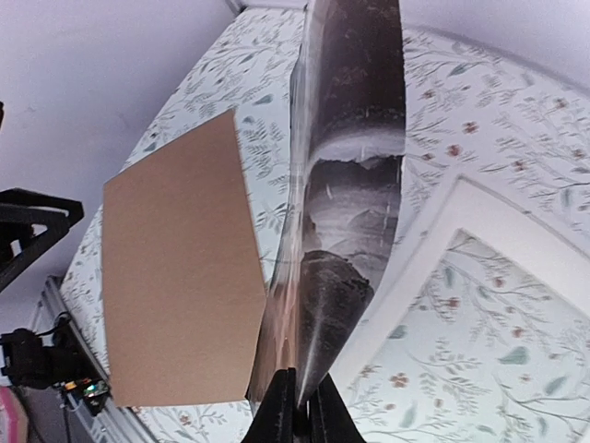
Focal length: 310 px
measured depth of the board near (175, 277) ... 0.401 m
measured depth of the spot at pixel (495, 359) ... 0.245 m
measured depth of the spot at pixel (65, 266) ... 0.539 m
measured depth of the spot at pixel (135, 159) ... 0.516 m
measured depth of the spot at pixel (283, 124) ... 0.416 m
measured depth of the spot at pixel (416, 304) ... 0.291 m
